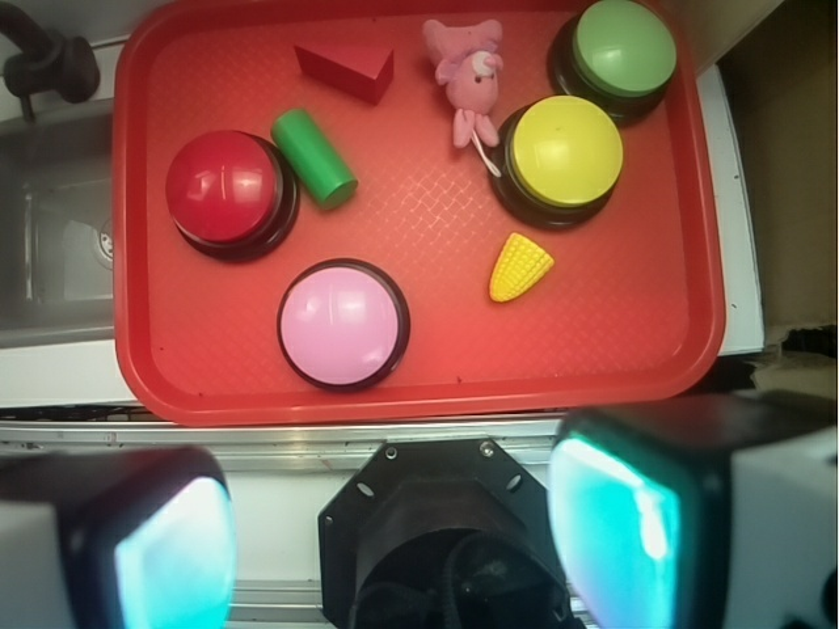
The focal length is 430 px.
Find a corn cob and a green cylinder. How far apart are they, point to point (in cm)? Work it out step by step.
Corn cob: at (519, 267), depth ≈ 27.3 cm
Green cylinder: at (316, 157), depth ≈ 26.6 cm
Difference across the image ≈ 14.4 cm
Depth difference = 27.3 - 26.6 = 0.7 cm
Total distance = √(difference across the image² + depth difference²) = √(14.4² + 0.7²) = 14.4 cm
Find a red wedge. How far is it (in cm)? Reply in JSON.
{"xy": [348, 68], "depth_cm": 27.2}
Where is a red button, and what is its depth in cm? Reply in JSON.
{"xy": [227, 189], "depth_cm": 25.9}
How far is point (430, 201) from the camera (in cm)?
29.6
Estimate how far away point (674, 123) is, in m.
0.297
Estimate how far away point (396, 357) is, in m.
0.274
